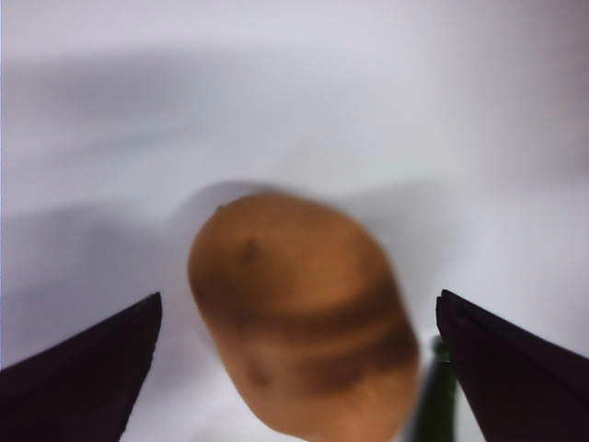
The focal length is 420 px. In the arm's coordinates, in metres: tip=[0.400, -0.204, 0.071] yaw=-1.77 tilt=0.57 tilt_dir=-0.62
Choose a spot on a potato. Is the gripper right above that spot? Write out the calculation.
Potato: pixel (304, 318)
Where the gripper would land: (301, 306)
Gap right in the image: about -0.002 m
Gap up in the image: about -0.002 m
Image right, in the arm's axes = (cos(yaw), sin(yaw)) = (cos(-1.77), sin(-1.77)) = (-0.198, -0.980)
Image up, in the arm's axes = (-sin(yaw), cos(yaw)) = (0.980, -0.198)
Move = gap right * image right + gap up * image up = -0.002 * (-0.198, -0.980) + (-0.002) * (0.980, -0.198) = (-0.002, 0.002) m
Goal = tip + move = (0.400, -0.204) + (-0.002, 0.002) = (0.398, -0.202) m
Length of the move = sqrt((-0.002)^2 + 0.002^2) = 0.003 m
Lined up (within 0.02 m)? 0.003 < 0.02, so yes
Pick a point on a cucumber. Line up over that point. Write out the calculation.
Cucumber: pixel (437, 396)
Where the gripper would land: (301, 306)
Gap right in the image: about 0.024 m
Gap up in the image: about -0.020 m
Image right, in the arm's axes = (cos(yaw), sin(yaw)) = (cos(-1.77), sin(-1.77)) = (-0.198, -0.980)
Image up, in the arm's axes = (-sin(yaw), cos(yaw)) = (0.980, -0.198)
Move = gap right * image right + gap up * image up = 0.024 * (-0.198, -0.980) + (-0.020) * (0.980, -0.198) = (-0.024, -0.020) m
Goal = tip + move = (0.400, -0.204) + (-0.024, -0.020) = (0.376, -0.224) m
Length of the move = sqrt((-0.024)^2 + (-0.020)^2) = 0.031 m
Lined up to begin with (within 0.02 m)? 0.031 >= 0.02, so no
